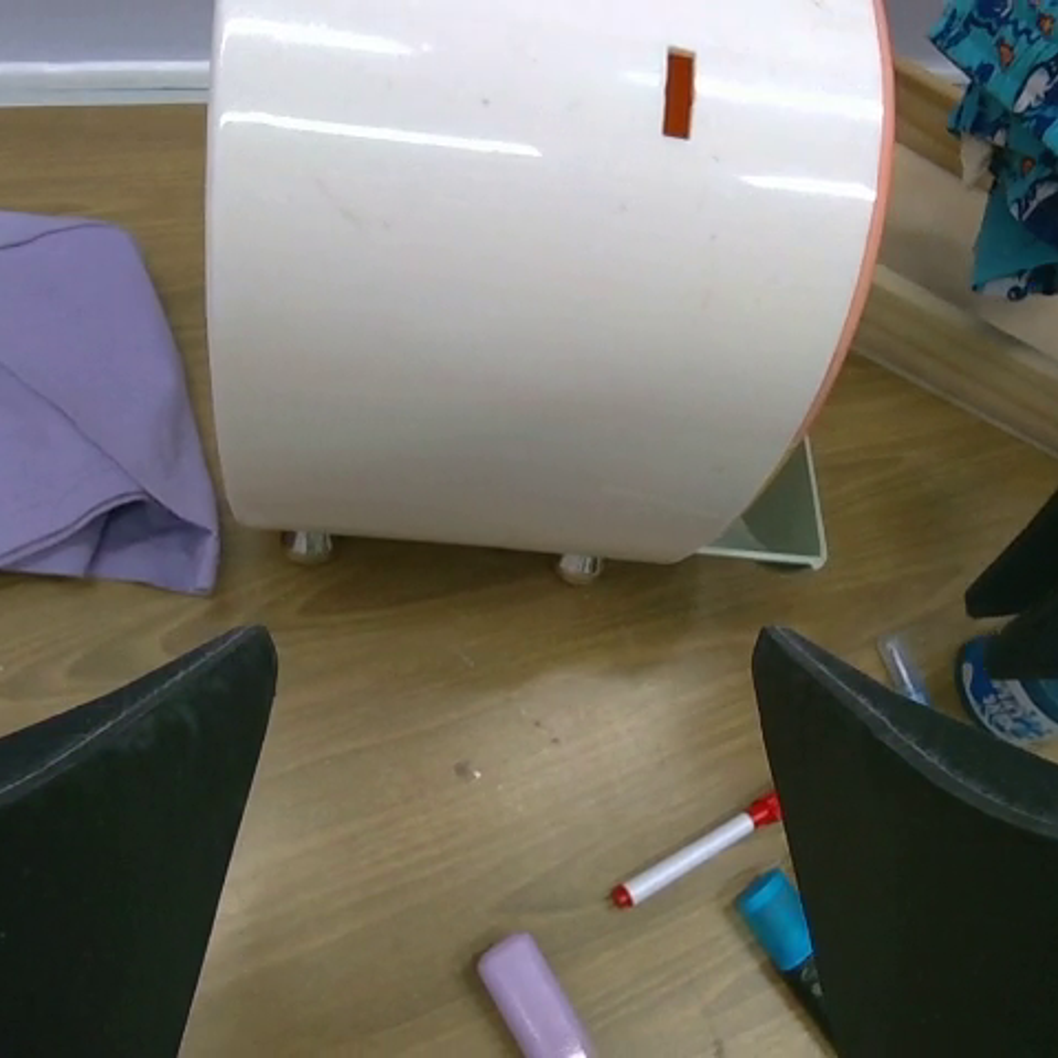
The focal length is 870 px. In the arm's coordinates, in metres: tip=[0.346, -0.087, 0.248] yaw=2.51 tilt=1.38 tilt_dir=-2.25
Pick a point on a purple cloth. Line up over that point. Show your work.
Purple cloth: at (16, 424)
Going straight down, the gripper lands at: (376, 853)
Gap right in the image: about -0.162 m
Gap up in the image: about 0.149 m
Image right, in the arm's axes = (cos(yaw), sin(yaw)) = (cos(2.51), sin(2.51)) = (-0.807, 0.590)
Image up, in the arm's axes = (-sin(yaw), cos(yaw)) = (-0.590, -0.807)
Move = gap right * image right + gap up * image up = -0.162 * (-0.807, 0.590) + 0.149 * (-0.590, -0.807) = (0.043, -0.216) m
Target = tip + move = (0.346, -0.087) + (0.043, -0.216) = (0.389, -0.303) m
Length of the move = sqrt(0.043^2 + (-0.216)^2) = 0.220 m
Already lined up (within 0.02 m)? 0.220 >= 0.02, so no
